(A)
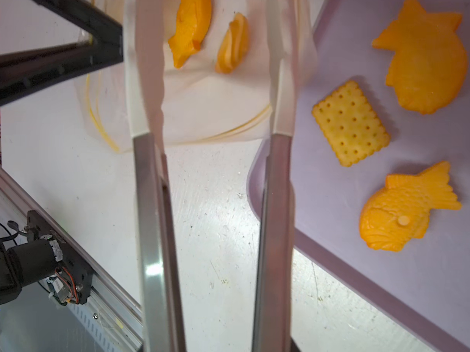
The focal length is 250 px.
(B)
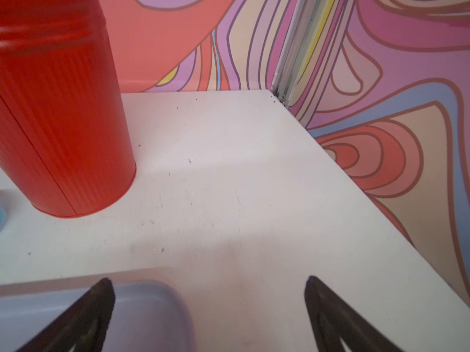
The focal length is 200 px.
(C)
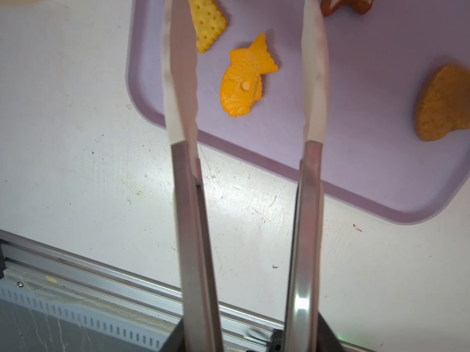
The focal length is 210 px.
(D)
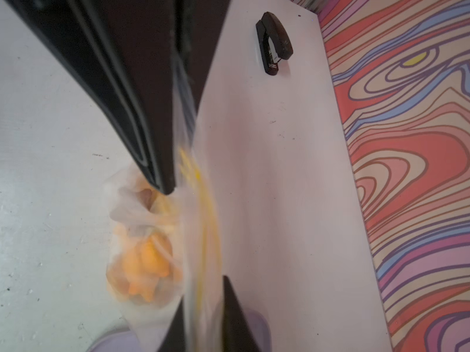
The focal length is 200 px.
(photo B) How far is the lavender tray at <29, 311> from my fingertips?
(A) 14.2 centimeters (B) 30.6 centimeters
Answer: A
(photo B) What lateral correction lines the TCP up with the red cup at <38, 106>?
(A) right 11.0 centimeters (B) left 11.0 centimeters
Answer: B
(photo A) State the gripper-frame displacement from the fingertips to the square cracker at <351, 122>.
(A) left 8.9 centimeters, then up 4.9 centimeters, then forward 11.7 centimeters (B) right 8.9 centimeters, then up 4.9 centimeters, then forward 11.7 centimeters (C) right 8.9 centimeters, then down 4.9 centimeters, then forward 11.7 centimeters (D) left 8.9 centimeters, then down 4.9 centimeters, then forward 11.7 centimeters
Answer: B
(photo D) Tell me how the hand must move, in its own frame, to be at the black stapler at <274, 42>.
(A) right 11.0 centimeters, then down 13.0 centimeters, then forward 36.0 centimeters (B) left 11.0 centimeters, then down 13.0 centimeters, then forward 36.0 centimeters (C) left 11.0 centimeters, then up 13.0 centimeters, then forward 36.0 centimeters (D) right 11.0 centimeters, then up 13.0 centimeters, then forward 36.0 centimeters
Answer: D
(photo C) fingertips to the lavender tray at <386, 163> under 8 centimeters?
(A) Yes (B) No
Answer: B
